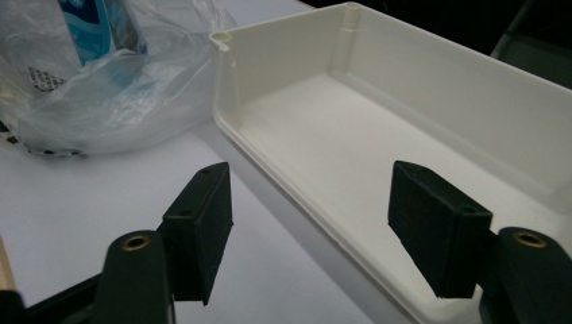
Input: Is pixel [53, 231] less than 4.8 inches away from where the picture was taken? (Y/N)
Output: N
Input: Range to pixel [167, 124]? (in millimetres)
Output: 256 millimetres
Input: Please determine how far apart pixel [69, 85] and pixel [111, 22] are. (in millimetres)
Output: 75 millimetres
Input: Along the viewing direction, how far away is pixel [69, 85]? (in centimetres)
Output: 21.1 centimetres
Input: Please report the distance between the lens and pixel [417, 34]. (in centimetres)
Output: 29.2 centimetres
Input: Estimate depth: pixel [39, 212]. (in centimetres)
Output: 20.6 centimetres
